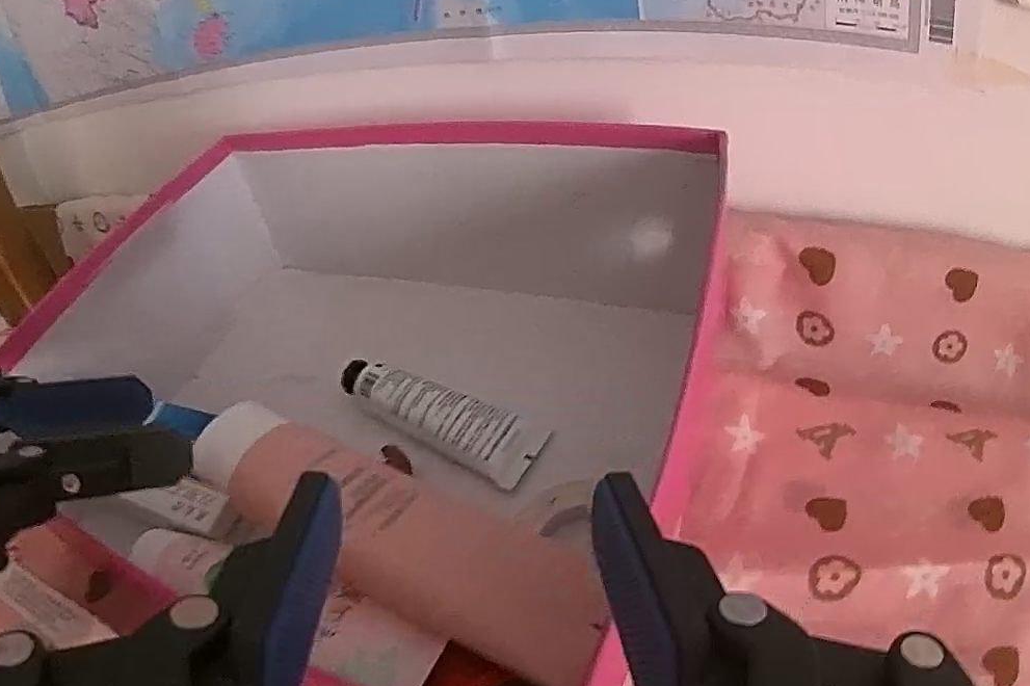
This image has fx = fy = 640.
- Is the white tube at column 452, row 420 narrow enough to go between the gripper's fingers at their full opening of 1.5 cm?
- no
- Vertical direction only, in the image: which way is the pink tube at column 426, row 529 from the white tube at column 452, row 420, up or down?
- down
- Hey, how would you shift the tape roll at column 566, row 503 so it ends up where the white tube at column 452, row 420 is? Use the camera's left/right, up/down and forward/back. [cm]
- left 4.5 cm, up 2.8 cm, forward 3.9 cm
